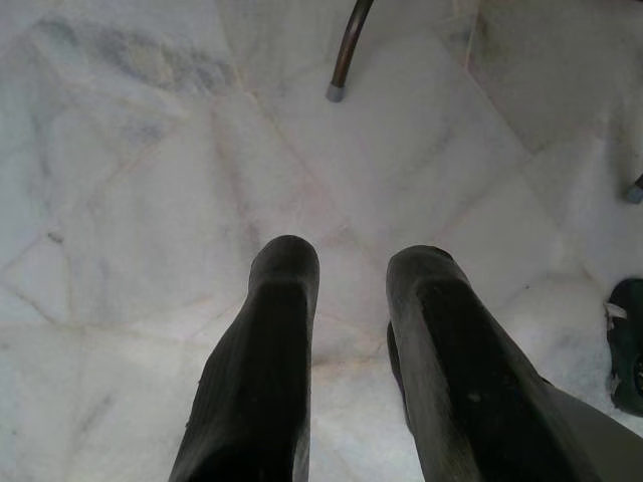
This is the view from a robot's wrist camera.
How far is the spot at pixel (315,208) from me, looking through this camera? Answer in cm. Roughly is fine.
66cm

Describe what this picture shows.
Two dark gripper fingers point out over a pale, marble-like floor with veins and seams, with the ends of thin legs near the top and right and part of a dark shoe-like object at the right edge.

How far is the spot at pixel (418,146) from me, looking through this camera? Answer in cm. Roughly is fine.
64cm

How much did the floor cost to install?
Can't tell from the photo.

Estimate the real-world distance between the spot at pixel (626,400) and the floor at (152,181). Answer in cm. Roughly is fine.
81cm

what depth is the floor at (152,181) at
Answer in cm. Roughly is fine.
69cm

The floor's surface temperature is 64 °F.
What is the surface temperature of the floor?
64 °F

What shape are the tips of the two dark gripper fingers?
The tips are rounded.

